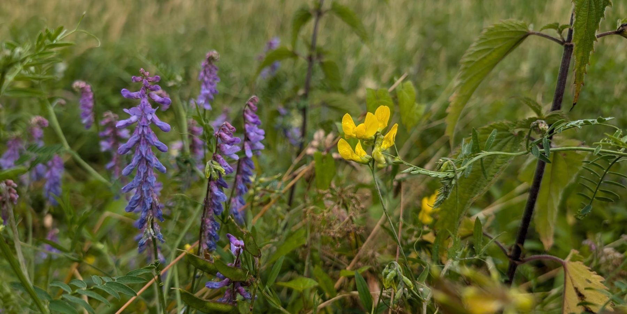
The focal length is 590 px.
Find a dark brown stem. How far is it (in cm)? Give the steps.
Pixel: (540, 163)
Edges: (510, 284), (572, 10)
Apparent size = √((572 - 510)² + (284 - 10)²) = 281 px
Physical size ≈ 17.0 cm
Depth = focal length · physical size / apparent size = 590 · 17.0 / 281 = 35.7 cm
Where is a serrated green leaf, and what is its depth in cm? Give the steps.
Pixel: (482, 64)
Edges: (446, 133), (512, 20)
Apparent size = √((512 - 446)² + (133 - 20)²) = 131 px
Physical size ≈ 8.3 cm
Depth = focal length · physical size / apparent size = 590 · 8.3 / 131 = 37.4 cm
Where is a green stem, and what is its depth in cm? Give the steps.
Pixel: (391, 221)
Edges: (369, 164), (414, 285)
Apparent size = √((414 - 369)² + (285 - 164)²) = 129 px
Physical size ≈ 6.8 cm
Depth = focal length · physical size / apparent size = 590 · 6.8 / 129 = 31.1 cm
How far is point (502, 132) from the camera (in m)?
0.362
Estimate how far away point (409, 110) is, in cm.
42.1
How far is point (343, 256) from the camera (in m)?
0.432
